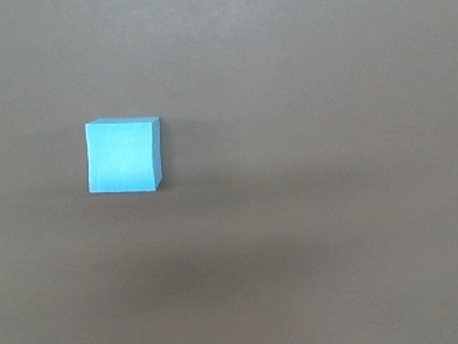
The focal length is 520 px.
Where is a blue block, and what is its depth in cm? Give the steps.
Position in the image: (122, 145)
Edge pixels: (122, 119), (125, 191)
Apparent size = √((125 - 122)² + (191 - 119)²) = 72 px
Physical size ≈ 6.2 cm
Distance from the camera = focal length × physical size / apparent size = 520 × 6.2 / 72 = 44.8 cm
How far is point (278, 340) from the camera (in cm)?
56.1
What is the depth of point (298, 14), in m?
0.493
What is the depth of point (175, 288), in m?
0.542
